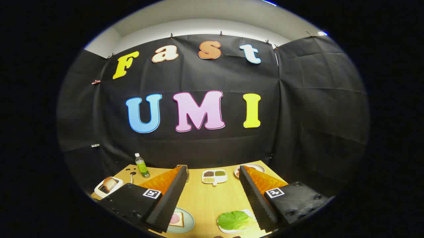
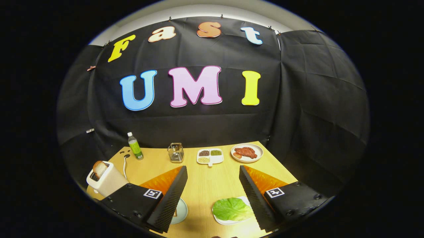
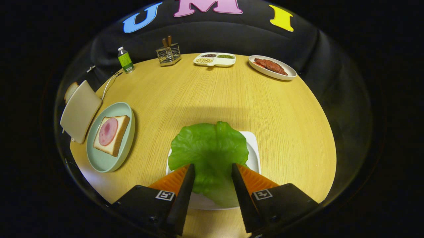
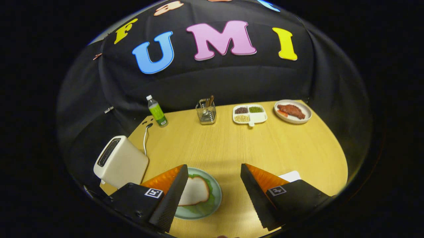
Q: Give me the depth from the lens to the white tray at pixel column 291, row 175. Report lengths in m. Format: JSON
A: {"value_m": 0.217}
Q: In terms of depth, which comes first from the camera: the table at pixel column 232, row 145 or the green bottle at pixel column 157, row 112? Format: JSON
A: {"value": "table"}
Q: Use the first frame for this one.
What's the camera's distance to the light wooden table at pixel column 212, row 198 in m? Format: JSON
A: {"value_m": 0.418}
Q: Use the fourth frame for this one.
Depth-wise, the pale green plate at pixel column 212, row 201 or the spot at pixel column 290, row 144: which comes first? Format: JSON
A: {"value": "pale green plate at pixel column 212, row 201"}
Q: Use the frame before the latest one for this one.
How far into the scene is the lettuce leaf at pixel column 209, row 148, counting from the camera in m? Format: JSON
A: {"value_m": 0.154}
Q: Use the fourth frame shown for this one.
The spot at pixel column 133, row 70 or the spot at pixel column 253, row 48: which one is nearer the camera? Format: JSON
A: {"value": "spot at pixel column 253, row 48"}
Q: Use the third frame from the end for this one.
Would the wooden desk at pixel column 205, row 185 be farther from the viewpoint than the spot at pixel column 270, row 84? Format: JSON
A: {"value": false}
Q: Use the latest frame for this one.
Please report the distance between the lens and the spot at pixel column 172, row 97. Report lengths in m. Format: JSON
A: {"value_m": 0.699}
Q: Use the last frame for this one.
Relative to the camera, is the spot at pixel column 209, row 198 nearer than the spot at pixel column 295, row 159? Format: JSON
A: {"value": true}
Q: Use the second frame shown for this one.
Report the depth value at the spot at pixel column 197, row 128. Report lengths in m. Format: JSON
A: {"value_m": 0.789}
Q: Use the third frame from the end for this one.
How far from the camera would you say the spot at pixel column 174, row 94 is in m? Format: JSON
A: {"value_m": 0.680}
